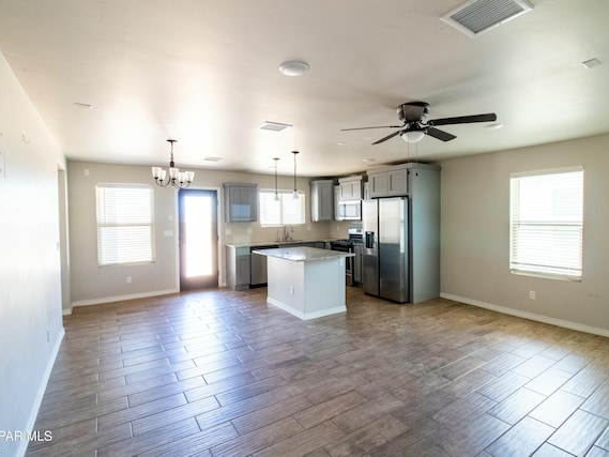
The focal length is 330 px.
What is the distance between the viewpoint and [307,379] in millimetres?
3165

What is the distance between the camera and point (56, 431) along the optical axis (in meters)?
2.50

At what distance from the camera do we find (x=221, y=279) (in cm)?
737

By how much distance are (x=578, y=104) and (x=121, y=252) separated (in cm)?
703

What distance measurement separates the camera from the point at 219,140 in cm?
445

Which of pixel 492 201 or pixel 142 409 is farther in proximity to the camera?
pixel 492 201

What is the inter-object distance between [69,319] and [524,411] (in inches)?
233

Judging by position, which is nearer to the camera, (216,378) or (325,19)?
(325,19)

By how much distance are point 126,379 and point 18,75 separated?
267 centimetres

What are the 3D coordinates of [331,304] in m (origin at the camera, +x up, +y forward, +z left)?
(-1.20, 5.26, -0.43)

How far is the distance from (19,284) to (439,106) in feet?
11.8

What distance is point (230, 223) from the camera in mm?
7387

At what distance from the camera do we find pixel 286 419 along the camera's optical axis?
8.42 feet

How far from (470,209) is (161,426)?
5.25 m

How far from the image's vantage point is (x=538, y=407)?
103 inches

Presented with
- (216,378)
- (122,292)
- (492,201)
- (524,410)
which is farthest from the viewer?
(122,292)

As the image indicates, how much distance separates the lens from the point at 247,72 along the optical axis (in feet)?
7.74

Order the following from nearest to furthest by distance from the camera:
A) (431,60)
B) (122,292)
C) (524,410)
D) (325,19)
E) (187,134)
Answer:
(325,19)
(431,60)
(524,410)
(187,134)
(122,292)

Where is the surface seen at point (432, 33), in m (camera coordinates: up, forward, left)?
(1.10, 1.83, -0.72)

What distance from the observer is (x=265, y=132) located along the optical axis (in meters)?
3.96

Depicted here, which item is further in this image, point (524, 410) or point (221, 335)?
point (221, 335)

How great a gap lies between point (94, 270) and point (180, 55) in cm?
527

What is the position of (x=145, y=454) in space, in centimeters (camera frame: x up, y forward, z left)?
(-148, 223, 104)
